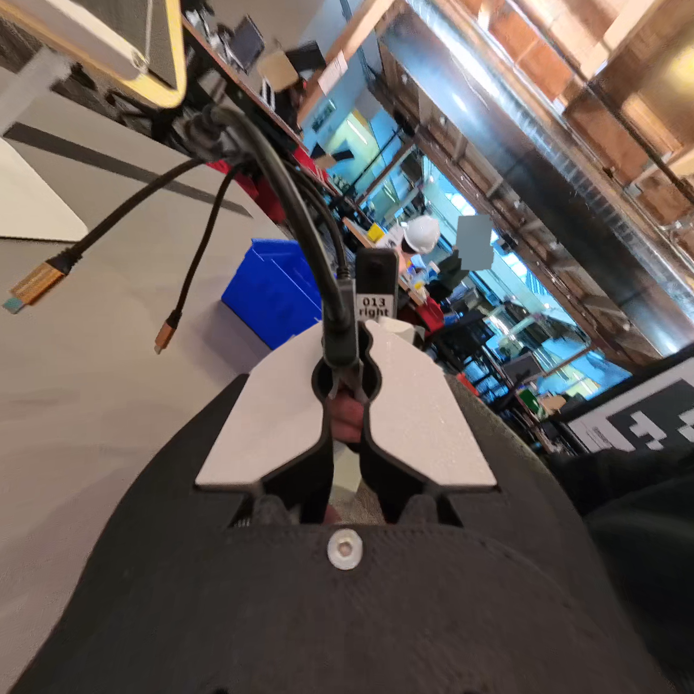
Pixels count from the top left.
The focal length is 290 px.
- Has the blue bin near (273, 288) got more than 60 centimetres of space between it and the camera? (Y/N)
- N
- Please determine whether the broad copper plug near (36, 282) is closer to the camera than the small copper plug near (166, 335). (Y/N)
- Y
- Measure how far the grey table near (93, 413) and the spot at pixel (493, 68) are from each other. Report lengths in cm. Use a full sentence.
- A straight line from the grey table near (93, 413) to the spot at pixel (493, 68) would be 445.1 centimetres long.
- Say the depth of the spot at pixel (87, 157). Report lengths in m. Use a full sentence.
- The spot at pixel (87, 157) sits 0.413 metres from the camera.
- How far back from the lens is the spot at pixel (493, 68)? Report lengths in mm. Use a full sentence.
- The range from the camera to the spot at pixel (493, 68) is 3052 millimetres.
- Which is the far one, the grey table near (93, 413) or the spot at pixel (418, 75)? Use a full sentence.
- Between the grey table near (93, 413) and the spot at pixel (418, 75), the more distant from the lens is the spot at pixel (418, 75).
